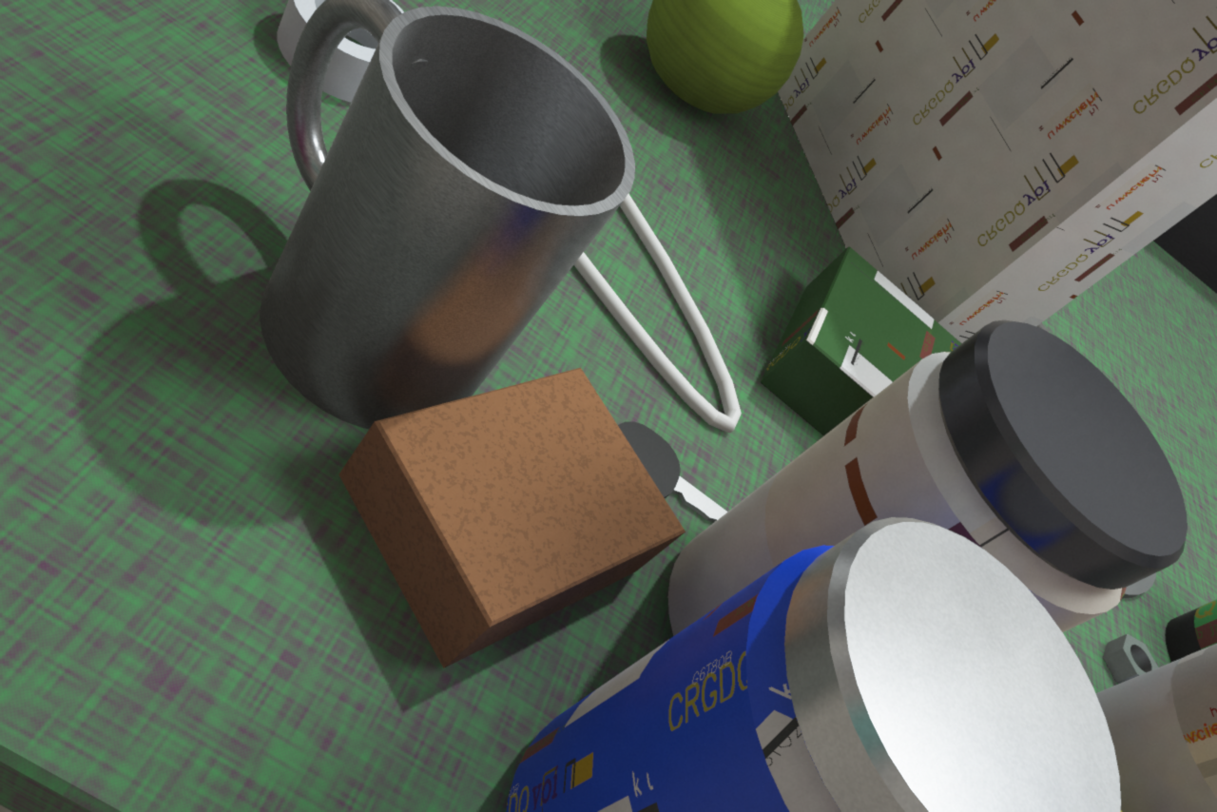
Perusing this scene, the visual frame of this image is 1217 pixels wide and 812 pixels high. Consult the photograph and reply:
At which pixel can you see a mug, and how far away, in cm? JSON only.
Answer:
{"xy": [421, 226], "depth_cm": 22.4}

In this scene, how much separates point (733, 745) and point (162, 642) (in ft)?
0.429

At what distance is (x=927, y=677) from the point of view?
0.163 m

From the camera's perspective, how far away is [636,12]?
52.3 cm

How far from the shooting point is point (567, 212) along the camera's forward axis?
224mm

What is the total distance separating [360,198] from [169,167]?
0.330 feet

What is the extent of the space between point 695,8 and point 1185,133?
0.686 feet

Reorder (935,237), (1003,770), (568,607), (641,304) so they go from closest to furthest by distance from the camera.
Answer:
(1003,770) → (568,607) → (641,304) → (935,237)

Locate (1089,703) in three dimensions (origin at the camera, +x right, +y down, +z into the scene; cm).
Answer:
(9.0, 5.6, 18.3)

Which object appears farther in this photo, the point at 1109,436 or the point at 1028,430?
the point at 1109,436

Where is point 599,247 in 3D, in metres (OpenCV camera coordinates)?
(-0.004, -0.063, 0.387)

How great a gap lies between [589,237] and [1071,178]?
254mm

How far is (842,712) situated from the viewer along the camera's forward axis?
6.01 inches

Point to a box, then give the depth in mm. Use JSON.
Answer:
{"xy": [506, 508], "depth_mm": 253}

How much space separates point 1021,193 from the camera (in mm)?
417

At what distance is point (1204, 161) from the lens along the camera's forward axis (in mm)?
383

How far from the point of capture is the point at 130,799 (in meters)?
0.198

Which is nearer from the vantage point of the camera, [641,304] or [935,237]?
[641,304]

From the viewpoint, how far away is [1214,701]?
33.6cm
